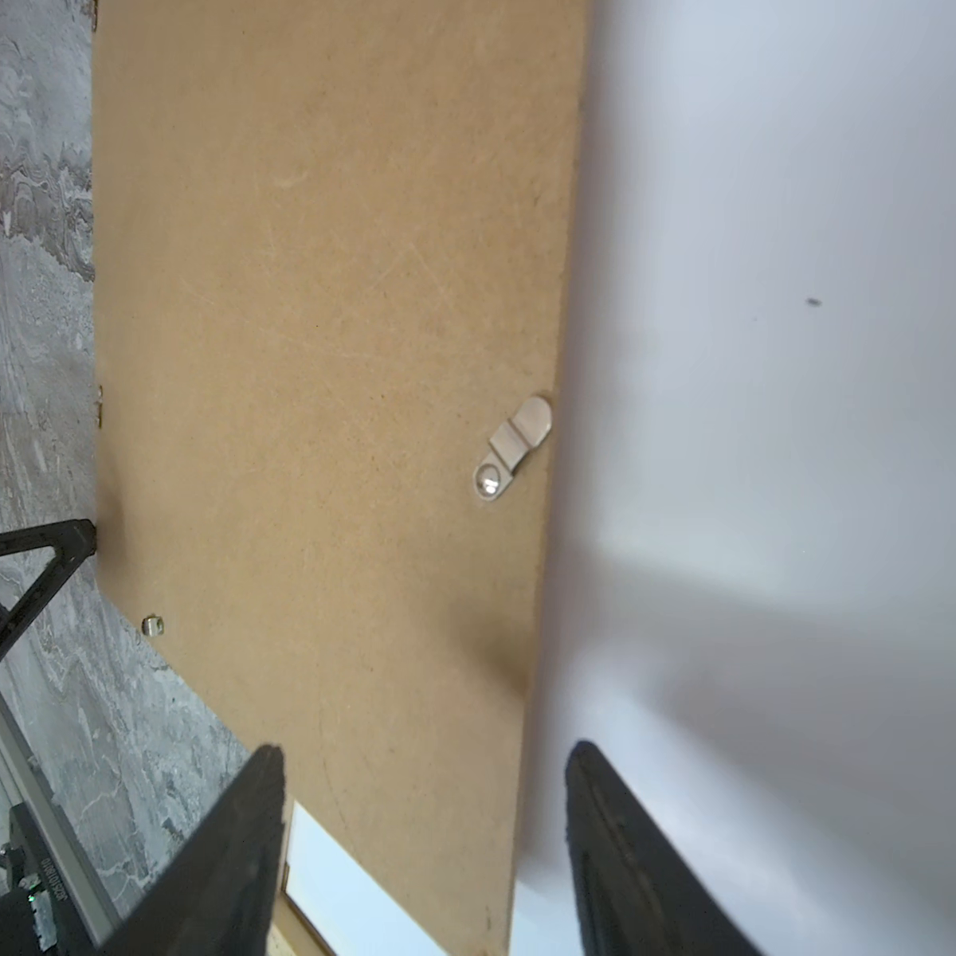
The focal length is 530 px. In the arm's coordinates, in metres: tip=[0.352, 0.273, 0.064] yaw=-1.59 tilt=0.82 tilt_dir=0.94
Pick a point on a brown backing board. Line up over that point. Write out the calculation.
Brown backing board: at (334, 154)
Going straight down, the gripper lands at: (520, 703)
Gap right in the image: about -0.048 m
Gap up in the image: about 0.126 m
Image right, in the arm's axes = (cos(yaw), sin(yaw)) = (cos(-1.59), sin(-1.59)) = (-0.019, -1.000)
Image up, in the arm's axes = (-sin(yaw), cos(yaw)) = (1.000, -0.019)
Move = gap right * image right + gap up * image up = -0.048 * (-0.019, -1.000) + 0.126 * (1.000, -0.019) = (0.127, 0.046) m
Goal = tip + move = (0.352, 0.273) + (0.127, 0.046) = (0.479, 0.319) m
Distance to move = sqrt(0.127^2 + 0.046^2) = 0.135 m
Lined up already (within 0.02 m)? 0.135 >= 0.02, so no
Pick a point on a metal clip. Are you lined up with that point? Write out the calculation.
Metal clip: at (520, 432)
Going straight down, the gripper lands at: (520, 703)
Gap right in the image: about 0.004 m
Gap up in the image: about 0.057 m
Image right, in the arm's axes = (cos(yaw), sin(yaw)) = (cos(-1.59), sin(-1.59)) = (-0.019, -1.000)
Image up, in the arm's axes = (-sin(yaw), cos(yaw)) = (1.000, -0.019)
Move = gap right * image right + gap up * image up = 0.004 * (-0.019, -1.000) + 0.057 * (1.000, -0.019) = (0.057, -0.005) m
Goal = tip + move = (0.352, 0.273) + (0.057, -0.005) = (0.409, 0.268) m
Distance to move = sqrt(0.057^2 + (-0.005)^2) = 0.057 m
Lined up (within 0.02 m)? 0.057 >= 0.02, so no
